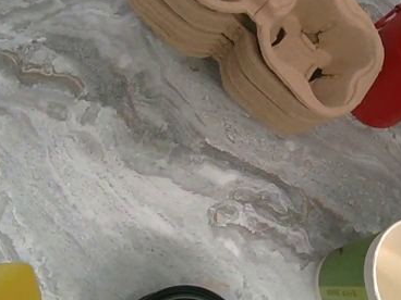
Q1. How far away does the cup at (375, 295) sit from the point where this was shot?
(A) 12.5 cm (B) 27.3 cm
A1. (B)

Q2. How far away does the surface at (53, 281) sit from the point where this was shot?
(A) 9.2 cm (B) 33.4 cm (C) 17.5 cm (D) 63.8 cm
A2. (B)

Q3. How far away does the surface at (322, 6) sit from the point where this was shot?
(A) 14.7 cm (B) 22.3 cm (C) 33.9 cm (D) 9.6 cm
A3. (C)

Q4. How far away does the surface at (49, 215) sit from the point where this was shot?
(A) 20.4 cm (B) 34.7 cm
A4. (B)

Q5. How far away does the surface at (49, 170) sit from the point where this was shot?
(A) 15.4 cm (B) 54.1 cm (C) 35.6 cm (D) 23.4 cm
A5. (C)

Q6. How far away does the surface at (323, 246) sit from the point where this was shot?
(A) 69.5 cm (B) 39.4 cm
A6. (B)

